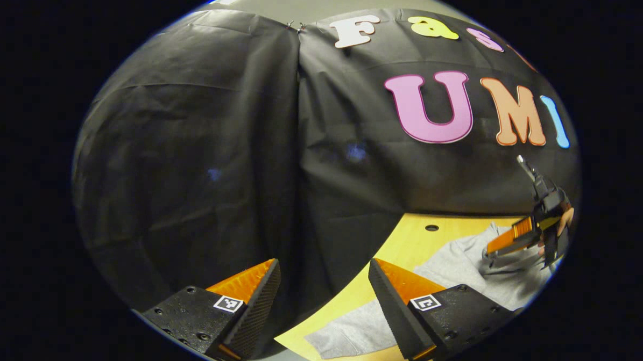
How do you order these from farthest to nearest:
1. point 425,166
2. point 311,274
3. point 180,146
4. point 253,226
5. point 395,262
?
point 311,274
point 425,166
point 253,226
point 395,262
point 180,146

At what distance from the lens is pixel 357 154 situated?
2.177 ft

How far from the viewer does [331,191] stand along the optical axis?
2.296 feet

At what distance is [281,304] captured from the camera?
54.5cm

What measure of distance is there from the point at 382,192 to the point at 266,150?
18.97 inches

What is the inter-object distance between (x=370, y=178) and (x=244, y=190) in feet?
1.573

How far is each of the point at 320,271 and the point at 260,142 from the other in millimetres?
729

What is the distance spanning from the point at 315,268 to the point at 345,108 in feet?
2.738

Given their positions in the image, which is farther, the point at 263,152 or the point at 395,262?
the point at 263,152

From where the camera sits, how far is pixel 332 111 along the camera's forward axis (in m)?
0.648

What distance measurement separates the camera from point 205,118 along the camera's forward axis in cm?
33.3

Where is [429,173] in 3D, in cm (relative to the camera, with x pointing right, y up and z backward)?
(40.5, 3.5, -55.9)

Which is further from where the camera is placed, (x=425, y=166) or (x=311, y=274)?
(x=311, y=274)

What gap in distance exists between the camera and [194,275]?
28.9 centimetres

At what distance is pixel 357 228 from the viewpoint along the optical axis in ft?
2.311

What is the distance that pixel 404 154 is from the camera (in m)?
0.591

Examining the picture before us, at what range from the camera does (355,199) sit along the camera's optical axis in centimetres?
69.5

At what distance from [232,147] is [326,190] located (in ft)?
1.378

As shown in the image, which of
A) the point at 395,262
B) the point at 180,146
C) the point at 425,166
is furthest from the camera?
the point at 425,166

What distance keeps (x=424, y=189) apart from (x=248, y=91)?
0.729 m

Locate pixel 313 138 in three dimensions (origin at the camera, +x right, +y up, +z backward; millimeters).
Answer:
(-31, 191, -674)

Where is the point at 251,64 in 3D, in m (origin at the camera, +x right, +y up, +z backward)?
(-0.232, 0.440, -0.409)
